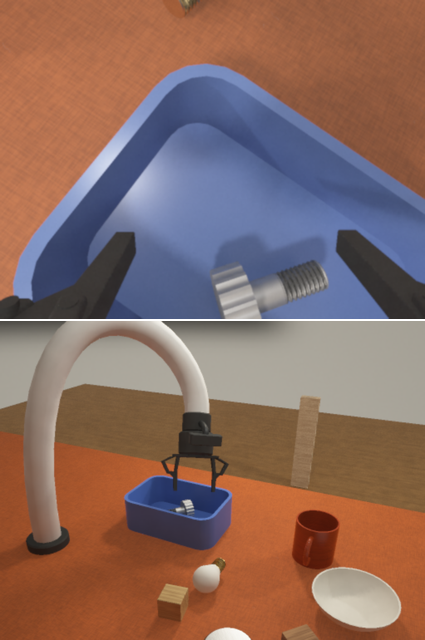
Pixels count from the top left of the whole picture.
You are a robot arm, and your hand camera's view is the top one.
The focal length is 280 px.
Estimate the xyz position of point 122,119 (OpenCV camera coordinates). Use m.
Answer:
(-0.071, -0.032, 0.220)

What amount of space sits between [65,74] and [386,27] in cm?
29.4

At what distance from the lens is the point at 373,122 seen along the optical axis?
0.24m

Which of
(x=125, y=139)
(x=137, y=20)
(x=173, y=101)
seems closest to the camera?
(x=125, y=139)

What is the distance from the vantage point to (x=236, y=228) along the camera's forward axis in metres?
0.21

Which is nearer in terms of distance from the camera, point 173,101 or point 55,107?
point 173,101

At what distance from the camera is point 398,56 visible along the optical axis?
26.3cm

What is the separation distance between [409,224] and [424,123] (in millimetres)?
132

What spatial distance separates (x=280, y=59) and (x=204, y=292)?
0.660ft

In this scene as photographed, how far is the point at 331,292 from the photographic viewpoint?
8.20 inches

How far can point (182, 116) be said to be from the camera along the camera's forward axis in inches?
7.86

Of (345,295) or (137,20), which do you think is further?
(137,20)

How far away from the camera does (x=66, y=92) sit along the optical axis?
219mm

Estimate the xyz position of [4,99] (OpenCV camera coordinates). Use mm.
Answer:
(-159, -46, 213)

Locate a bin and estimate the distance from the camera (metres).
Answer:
(223, 205), 0.212 metres

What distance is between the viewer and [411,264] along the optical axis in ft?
0.69

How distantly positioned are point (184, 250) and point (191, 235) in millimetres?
12

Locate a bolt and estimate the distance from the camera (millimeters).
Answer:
(264,288), 173 millimeters

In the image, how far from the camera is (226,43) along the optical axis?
24.4cm
